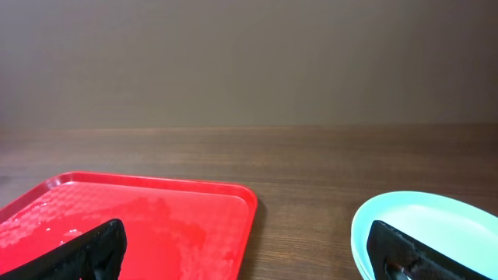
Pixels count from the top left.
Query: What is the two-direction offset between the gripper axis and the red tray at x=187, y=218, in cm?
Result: It's 8.7 cm left and 18.5 cm down.
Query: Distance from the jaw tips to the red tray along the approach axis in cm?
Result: About 21.3 cm along the axis.
